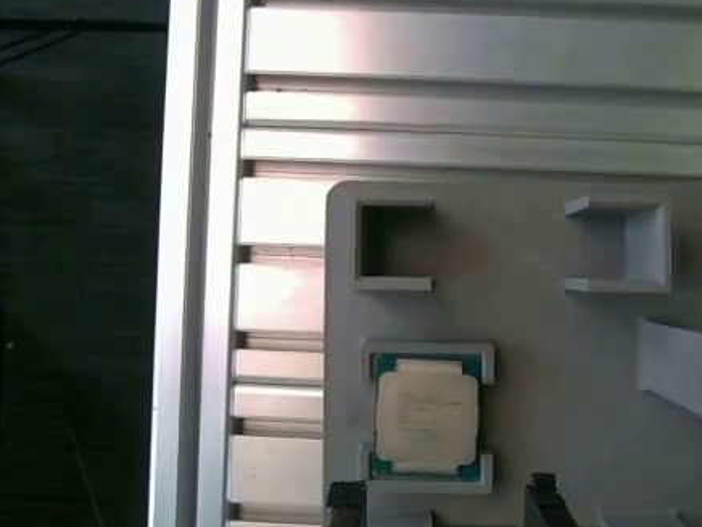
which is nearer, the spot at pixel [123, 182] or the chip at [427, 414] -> The chip at [427, 414]
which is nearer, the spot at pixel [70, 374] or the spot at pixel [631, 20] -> The spot at pixel [631, 20]
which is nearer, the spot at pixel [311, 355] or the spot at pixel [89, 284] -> The spot at pixel [311, 355]
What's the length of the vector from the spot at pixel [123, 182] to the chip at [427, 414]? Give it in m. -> 1.056 meters
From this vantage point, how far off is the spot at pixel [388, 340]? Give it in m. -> 0.284 meters
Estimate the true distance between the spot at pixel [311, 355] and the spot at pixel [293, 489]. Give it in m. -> 0.062 meters
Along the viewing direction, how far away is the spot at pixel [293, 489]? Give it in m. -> 0.300 meters
